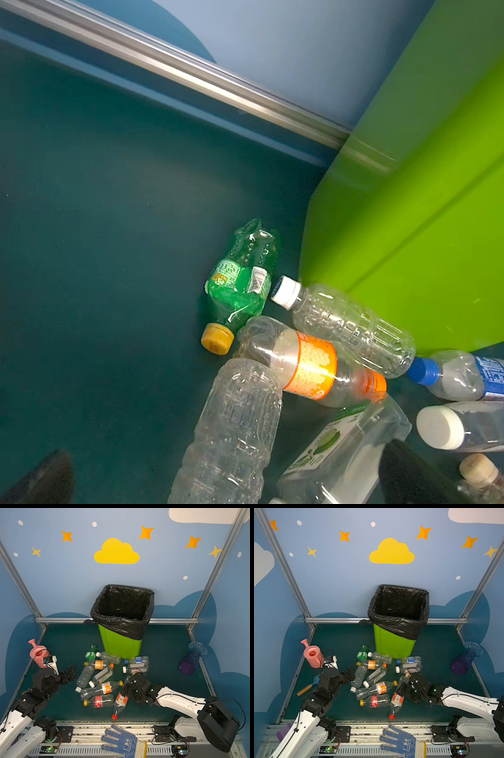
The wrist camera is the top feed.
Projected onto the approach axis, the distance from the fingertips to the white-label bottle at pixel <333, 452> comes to 10.3 centimeters.
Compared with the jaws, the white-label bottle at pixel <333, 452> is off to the right.
